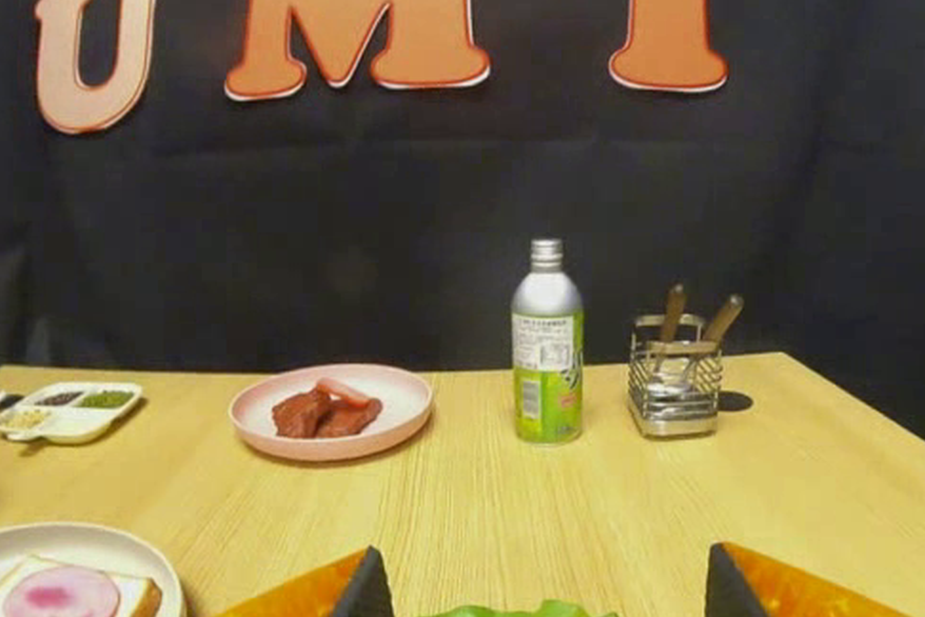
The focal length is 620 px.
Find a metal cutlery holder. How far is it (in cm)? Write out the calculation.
Position in the image: (678, 366)
Endpoints: (629, 376), (722, 376)
Size in pixels = 722 - 629 = 93 px
Physical size ≈ 8.5 cm
Distance from the camera = focal length * physical size / size in pixels = 620 * 8.5 / 93 = 56.7 cm
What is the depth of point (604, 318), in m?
0.84
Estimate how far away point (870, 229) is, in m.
0.77
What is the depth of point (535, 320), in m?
0.52
